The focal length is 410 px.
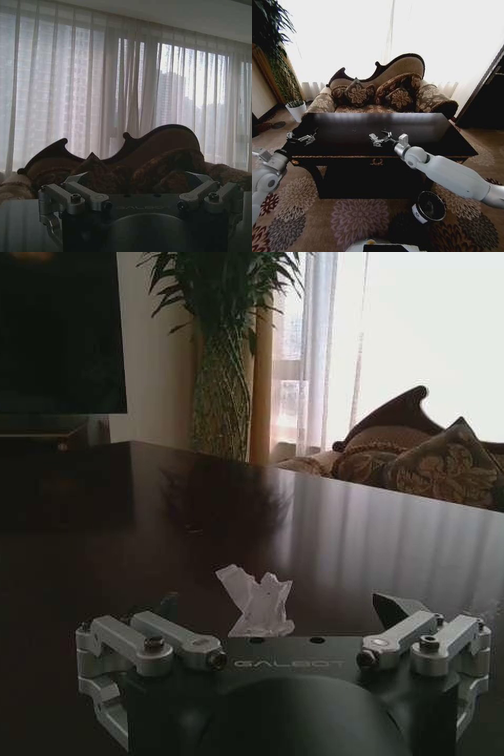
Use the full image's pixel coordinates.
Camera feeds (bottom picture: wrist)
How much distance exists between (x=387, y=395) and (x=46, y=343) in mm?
1794

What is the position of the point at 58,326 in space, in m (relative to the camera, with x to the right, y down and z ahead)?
(-0.966, -0.890, 2.047)

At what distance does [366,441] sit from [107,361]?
4.619ft

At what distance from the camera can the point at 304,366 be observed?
2527 mm

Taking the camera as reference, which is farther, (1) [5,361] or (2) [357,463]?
(1) [5,361]

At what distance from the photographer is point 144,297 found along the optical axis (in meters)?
2.46

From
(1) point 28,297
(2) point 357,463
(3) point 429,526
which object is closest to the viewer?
(3) point 429,526

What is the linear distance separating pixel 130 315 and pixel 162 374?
0.40 meters

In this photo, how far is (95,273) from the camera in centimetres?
202.2

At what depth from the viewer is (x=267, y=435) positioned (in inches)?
107.86

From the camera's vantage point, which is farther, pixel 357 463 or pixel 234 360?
pixel 234 360

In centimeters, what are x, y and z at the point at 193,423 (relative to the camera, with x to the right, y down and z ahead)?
(-30.7, -42.5, 217.5)

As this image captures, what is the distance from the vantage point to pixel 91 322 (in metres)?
2.08

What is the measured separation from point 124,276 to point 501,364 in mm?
2048

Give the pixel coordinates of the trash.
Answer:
(258, 604)

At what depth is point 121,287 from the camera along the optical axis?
2.34 meters

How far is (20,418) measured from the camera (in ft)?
7.29

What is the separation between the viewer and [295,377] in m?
2.61
